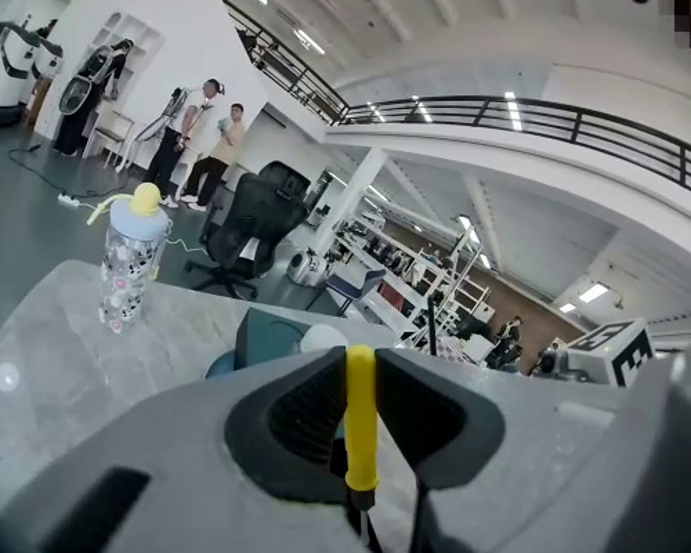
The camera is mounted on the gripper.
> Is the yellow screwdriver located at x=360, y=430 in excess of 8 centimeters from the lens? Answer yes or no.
Yes.
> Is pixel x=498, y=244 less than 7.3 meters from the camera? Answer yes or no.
Yes.
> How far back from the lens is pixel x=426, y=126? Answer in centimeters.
Around 233.5 centimeters.
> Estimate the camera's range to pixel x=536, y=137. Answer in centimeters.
Around 130.4 centimeters.
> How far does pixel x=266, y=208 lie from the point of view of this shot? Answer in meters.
Around 1.259 meters.
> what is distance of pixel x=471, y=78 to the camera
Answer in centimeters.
Around 320.0 centimeters.
